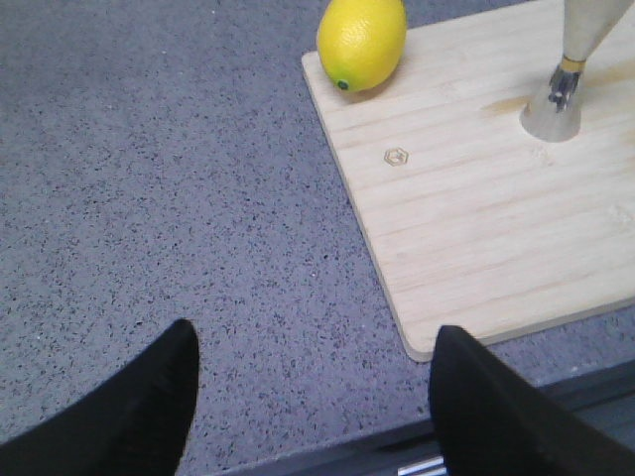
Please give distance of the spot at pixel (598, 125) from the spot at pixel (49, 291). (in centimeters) 40.0 centimeters
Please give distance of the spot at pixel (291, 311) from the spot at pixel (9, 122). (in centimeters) 31.8 centimeters
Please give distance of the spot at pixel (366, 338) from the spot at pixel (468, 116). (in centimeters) 18.8 centimeters
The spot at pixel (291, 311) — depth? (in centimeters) 30.7 centimeters
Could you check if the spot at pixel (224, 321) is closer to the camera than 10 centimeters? nope
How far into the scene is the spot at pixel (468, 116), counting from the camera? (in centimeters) 37.1 centimeters
